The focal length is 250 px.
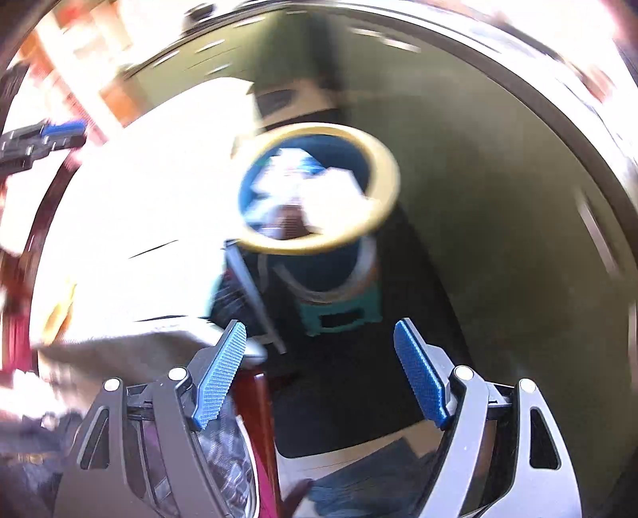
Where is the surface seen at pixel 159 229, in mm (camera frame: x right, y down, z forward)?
(-181, -39, 241)

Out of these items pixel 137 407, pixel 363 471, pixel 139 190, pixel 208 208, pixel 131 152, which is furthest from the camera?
pixel 363 471

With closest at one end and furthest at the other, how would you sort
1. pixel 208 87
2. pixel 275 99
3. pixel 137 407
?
1. pixel 137 407
2. pixel 208 87
3. pixel 275 99

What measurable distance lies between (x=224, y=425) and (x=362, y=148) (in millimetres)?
474

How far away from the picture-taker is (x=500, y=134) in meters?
0.301

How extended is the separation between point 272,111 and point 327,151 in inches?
58.27

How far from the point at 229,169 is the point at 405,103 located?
572 millimetres

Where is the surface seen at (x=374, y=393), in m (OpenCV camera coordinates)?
(0.188, 0.425, 0.706)

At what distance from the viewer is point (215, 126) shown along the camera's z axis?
31.3 cm

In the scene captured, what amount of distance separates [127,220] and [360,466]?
93.7 centimetres

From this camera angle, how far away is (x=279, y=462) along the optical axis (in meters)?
0.660

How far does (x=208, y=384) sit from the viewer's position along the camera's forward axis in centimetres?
7.0

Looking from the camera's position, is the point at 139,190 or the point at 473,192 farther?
the point at 473,192

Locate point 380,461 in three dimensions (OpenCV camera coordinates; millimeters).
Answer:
(221, 684, 621)

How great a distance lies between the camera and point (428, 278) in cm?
81.1

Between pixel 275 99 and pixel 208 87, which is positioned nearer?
pixel 208 87

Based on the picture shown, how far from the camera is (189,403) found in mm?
60

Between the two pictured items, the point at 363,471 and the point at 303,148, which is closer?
the point at 303,148

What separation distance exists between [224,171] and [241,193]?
3.9cm

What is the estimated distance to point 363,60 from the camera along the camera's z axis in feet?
2.179

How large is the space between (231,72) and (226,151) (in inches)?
68.57

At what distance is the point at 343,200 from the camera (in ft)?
0.925

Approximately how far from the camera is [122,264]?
23.1 cm
